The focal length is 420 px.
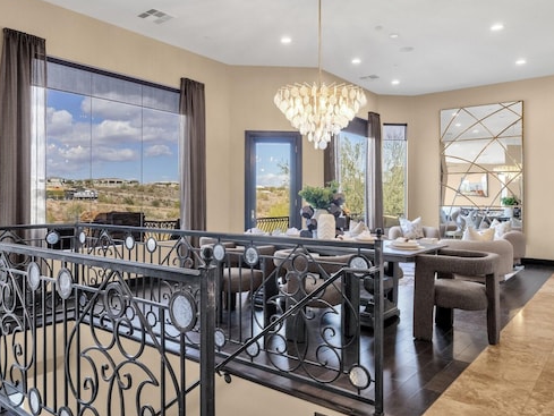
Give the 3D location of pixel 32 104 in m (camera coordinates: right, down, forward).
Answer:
(-2.90, -1.22, 4.82)

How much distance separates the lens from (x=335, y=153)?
8421 millimetres

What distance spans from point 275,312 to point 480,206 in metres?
6.51

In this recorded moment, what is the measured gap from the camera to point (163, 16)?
5416 millimetres

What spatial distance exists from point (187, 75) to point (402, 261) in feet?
15.4

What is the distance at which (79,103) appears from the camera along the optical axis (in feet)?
18.2

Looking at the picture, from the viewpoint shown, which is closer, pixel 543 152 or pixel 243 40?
pixel 243 40

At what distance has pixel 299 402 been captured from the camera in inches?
112

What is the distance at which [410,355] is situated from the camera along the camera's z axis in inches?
141

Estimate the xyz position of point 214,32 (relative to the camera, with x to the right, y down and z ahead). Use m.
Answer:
(-0.90, -2.54, 5.96)

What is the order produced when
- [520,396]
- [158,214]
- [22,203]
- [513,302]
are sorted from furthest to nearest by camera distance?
[158,214]
[513,302]
[22,203]
[520,396]

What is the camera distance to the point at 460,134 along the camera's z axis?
30.9 ft

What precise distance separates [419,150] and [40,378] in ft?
28.4

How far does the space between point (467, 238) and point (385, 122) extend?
14.8ft

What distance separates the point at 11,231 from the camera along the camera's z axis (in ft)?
14.7

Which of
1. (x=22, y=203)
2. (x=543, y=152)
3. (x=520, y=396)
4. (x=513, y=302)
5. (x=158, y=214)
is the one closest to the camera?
(x=520, y=396)

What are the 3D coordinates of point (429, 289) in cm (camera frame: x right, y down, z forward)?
(139, 74, 389)

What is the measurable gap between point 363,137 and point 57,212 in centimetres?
647

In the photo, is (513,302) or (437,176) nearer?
(513,302)

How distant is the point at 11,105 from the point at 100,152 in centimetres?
138

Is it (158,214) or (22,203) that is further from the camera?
(158,214)

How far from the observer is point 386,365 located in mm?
3339

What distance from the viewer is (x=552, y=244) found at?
849cm
